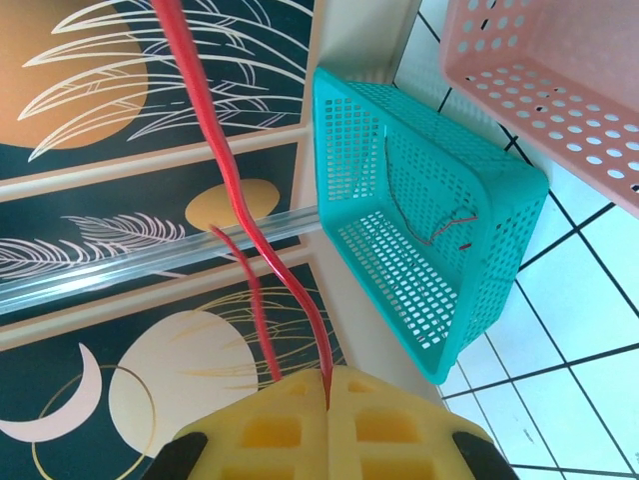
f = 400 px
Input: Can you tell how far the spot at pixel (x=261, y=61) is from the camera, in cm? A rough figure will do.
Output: 48
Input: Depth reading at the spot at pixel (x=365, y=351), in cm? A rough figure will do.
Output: 75
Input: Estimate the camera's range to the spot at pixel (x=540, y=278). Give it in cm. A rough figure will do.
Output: 38
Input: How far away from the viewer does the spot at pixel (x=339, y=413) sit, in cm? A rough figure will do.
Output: 7
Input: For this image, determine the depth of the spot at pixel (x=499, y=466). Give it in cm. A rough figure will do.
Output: 5
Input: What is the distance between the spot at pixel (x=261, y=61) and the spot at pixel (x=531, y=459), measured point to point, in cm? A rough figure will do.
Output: 59
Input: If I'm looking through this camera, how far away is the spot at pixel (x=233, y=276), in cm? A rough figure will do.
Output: 80
